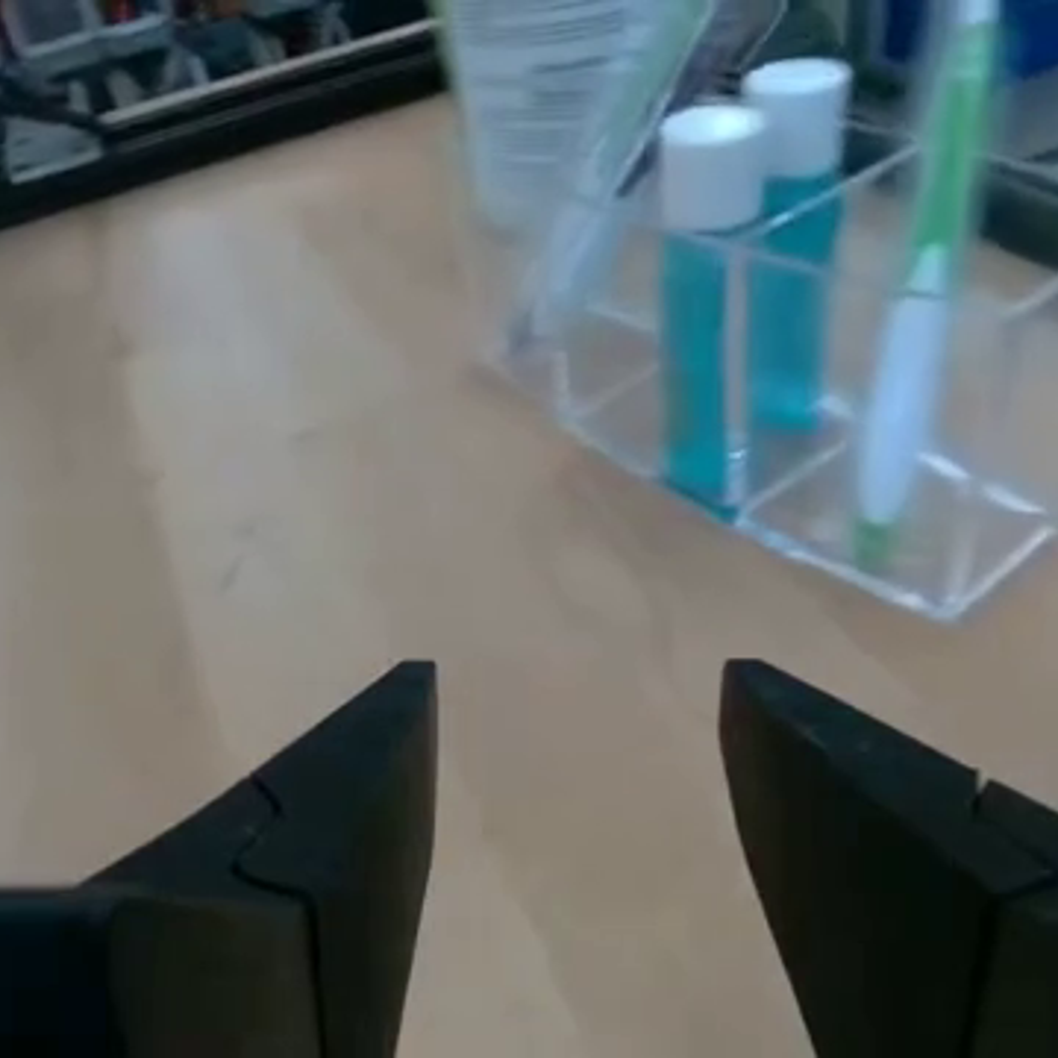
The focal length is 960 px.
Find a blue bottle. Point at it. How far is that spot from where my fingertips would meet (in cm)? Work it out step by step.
Where the fingertips would meet: pixel (579, 697), depth ≈ 10.9 cm
Blue bottle: pixel (792, 89), depth ≈ 21.3 cm
Ahead = object depth - fingertip depth = 21.3 - 10.9 = 10.4 cm
Right of the fingertips ≈ 5.8 cm
Down from the fingertips ≈ -11.8 cm
Distance = √(ahead² + right² + down²) = √(10.4² + 5.8² + (-11.8)²) = 16.8 cm
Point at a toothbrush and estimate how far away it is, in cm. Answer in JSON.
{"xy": [897, 427], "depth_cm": 21.2}
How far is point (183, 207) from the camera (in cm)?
50.8
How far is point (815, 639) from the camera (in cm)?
21.9
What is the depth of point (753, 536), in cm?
24.6
